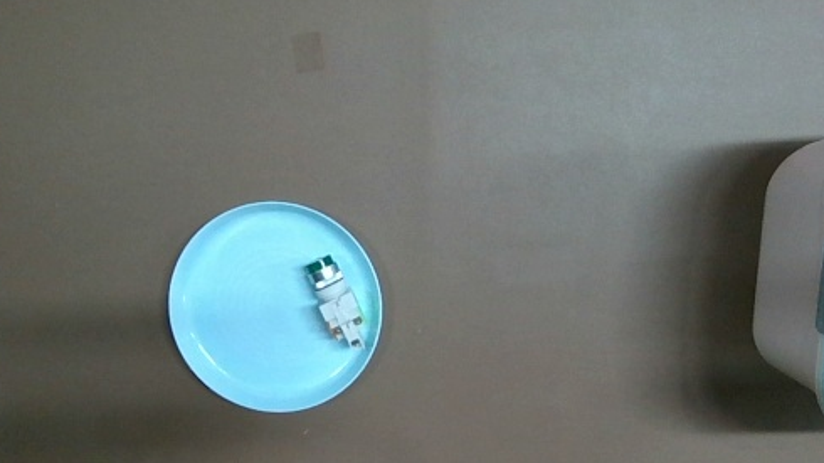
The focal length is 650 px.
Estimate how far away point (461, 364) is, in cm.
58.5
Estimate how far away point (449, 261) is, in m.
0.57
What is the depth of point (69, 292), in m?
0.58
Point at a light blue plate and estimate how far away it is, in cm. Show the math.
Position in the image: (253, 335)
Endpoints: (169, 307), (380, 307)
Apparent span = 380 - 169 = 211 px
Actual span ≈ 18.4 cm
Distance from the camera = focal length · actual span / apparent span = 650 · 18.4 / 211 = 56.7 cm
